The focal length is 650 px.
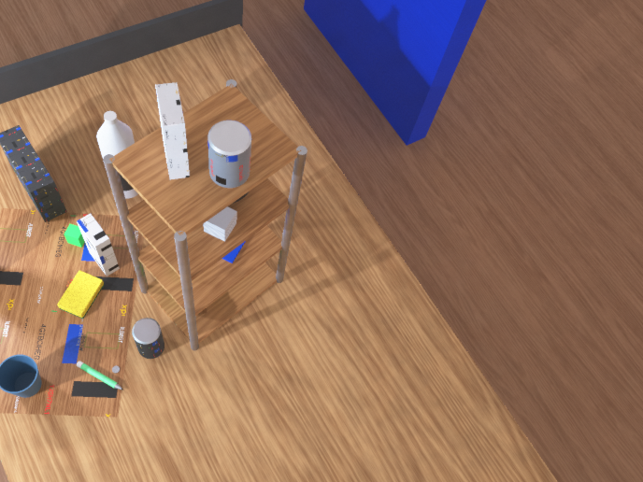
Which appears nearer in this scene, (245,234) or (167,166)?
(167,166)

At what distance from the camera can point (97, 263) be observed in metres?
1.722

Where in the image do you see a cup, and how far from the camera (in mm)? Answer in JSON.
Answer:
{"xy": [19, 376], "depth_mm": 1557}

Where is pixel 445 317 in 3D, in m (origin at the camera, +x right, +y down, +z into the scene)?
(0.473, 0.291, 2.497)

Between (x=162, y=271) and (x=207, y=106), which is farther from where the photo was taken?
(x=162, y=271)

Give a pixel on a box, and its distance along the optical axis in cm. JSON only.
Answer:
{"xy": [32, 173], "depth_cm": 165.1}

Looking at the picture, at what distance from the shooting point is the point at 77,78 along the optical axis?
6.553ft

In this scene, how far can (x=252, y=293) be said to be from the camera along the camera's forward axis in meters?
1.727

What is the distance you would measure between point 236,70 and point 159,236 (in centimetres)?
92.9

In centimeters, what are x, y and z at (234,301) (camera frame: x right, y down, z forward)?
(-23.0, 15.8, 171.0)

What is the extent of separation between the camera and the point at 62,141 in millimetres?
1886

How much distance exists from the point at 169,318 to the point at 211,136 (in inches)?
28.38

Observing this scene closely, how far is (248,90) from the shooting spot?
6.766ft

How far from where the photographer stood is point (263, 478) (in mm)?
1526

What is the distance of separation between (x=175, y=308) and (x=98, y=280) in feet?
0.690

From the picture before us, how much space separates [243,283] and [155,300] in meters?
0.232

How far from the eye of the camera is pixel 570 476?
227.4cm

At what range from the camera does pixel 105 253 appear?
1615 mm

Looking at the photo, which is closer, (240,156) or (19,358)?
(240,156)
